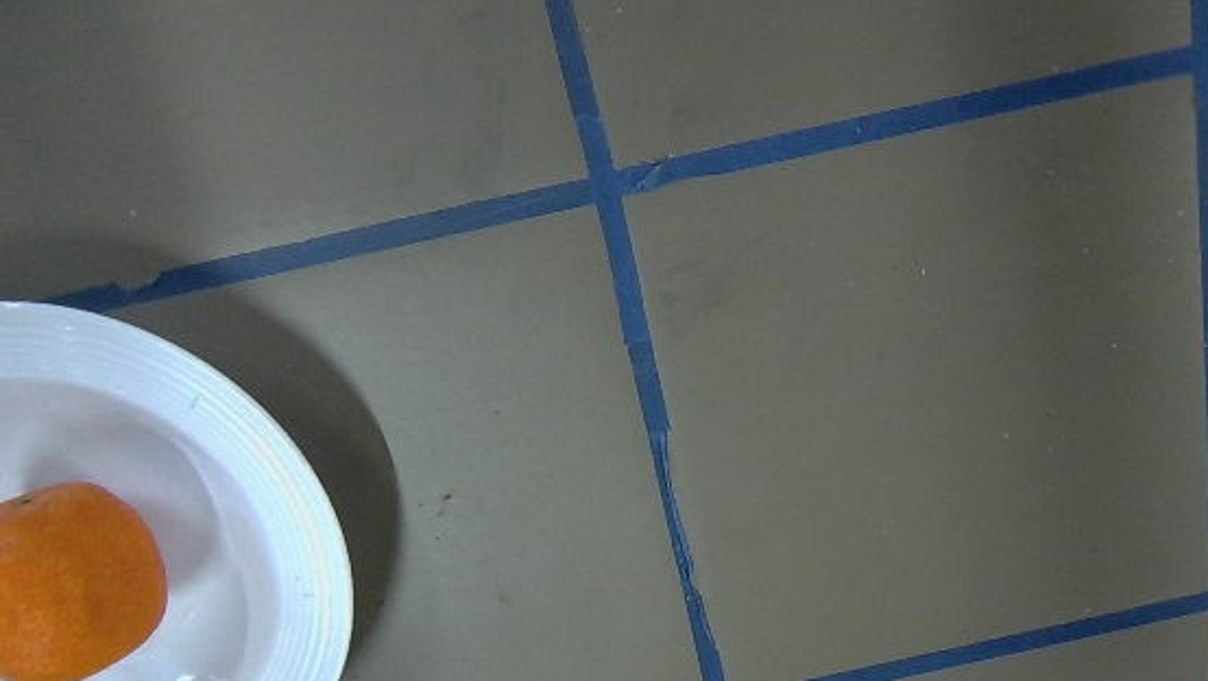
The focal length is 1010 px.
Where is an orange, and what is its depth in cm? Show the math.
Location: (83, 592)
Opposite edges: (83, 483), (83, 677)
Size in the image = 677 - 483 = 194 px
Physical size: about 7.5 cm
Distance = focal length * physical size / size in the image = 1010 * 7.5 / 194 = 39.0 cm
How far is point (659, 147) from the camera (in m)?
0.388
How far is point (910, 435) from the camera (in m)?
0.433
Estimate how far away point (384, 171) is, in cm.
38.3
